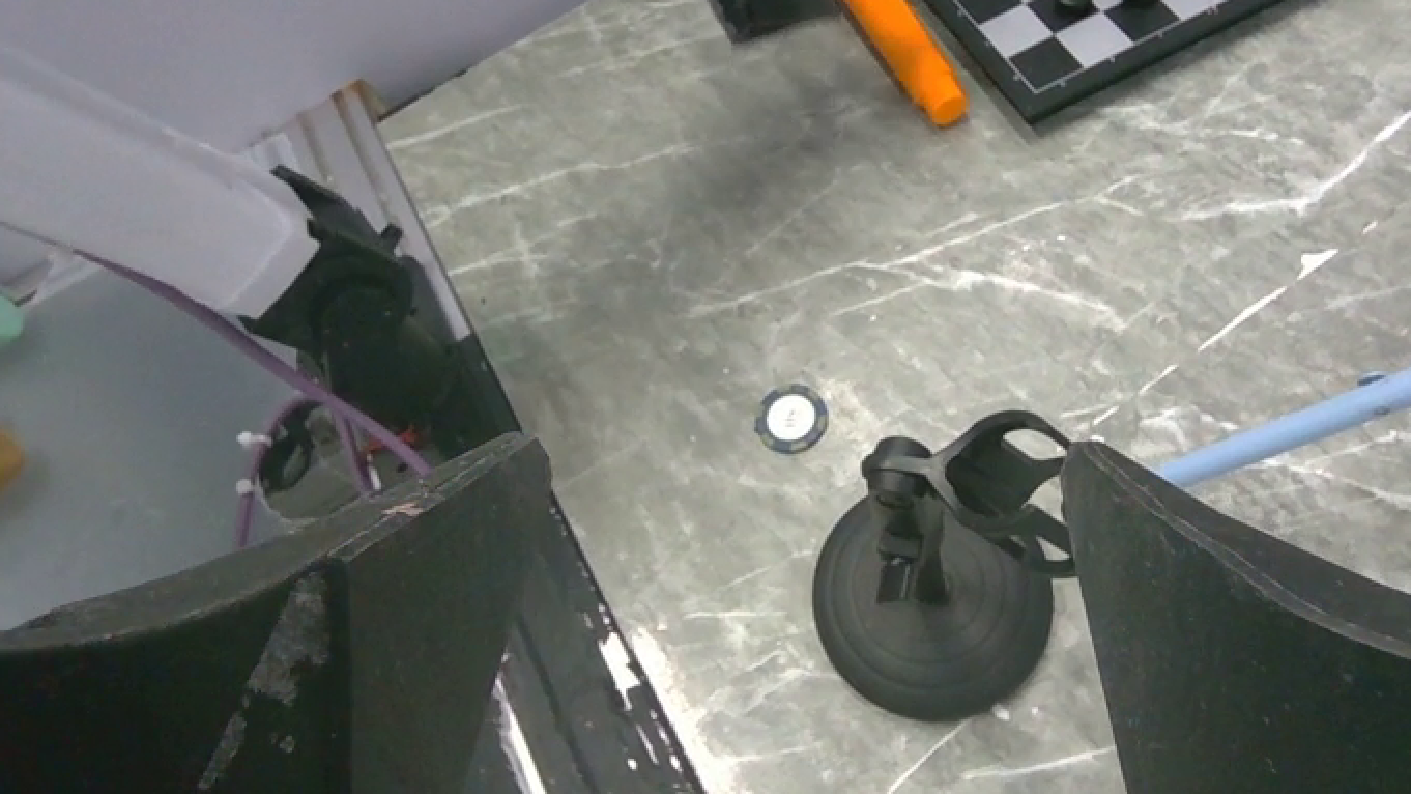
[request] Based on the photo, is the poker chip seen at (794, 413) too wide to grip with fingers that open to 0.66 inches? (Y/N)
[reply] Y
[request] Looking at the black round-base stand seen at (904, 575), would the poker chip have to come closer to the camera or go farther from it to end up there?
[reply] Closer
[request] is the poker chip down or up from the black round-base stand seen at (904, 575) in the photo? one word answer
[reply] Up
